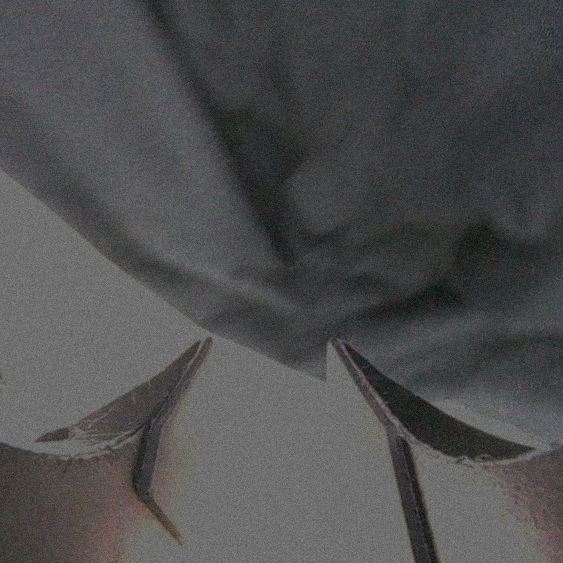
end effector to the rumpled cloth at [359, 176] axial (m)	0.048
